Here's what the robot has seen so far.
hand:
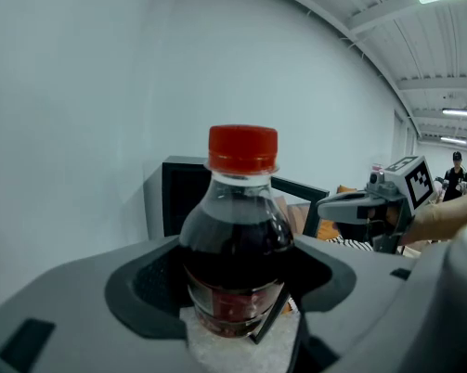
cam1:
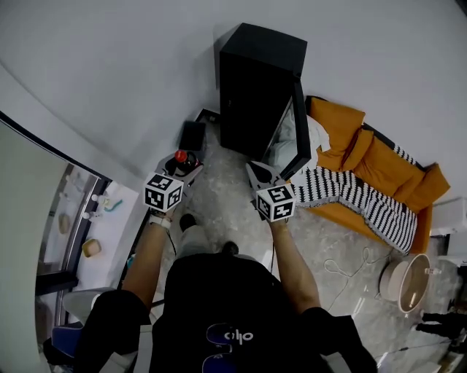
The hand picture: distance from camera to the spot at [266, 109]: 0.976 m.
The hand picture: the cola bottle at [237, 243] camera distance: 0.084 m.
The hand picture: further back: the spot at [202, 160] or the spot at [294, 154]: The spot at [294, 154].
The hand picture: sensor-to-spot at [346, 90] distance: 1.160 m.
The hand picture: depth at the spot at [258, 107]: 0.955 m.
